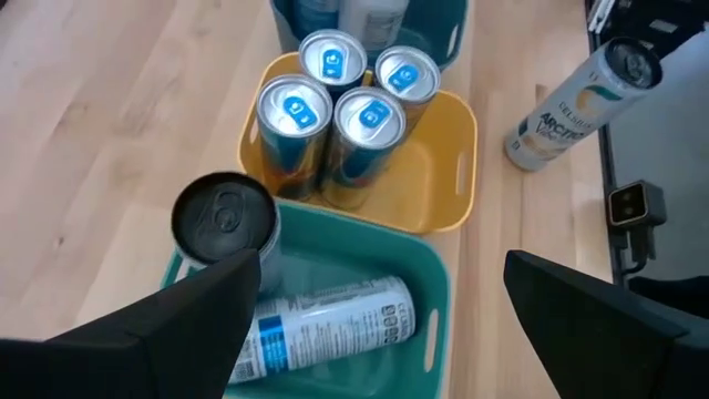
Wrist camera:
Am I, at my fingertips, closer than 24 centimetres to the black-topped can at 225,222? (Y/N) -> Y.
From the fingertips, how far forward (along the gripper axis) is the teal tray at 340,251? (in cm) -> 19.9 centimetres.
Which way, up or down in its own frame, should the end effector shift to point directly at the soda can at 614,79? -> Up.
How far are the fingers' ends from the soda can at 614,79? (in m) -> 0.298 metres.
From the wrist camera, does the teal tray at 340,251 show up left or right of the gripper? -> Left.
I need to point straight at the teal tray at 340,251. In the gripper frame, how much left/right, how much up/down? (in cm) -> 2.6 centimetres left, 9.9 centimetres down.
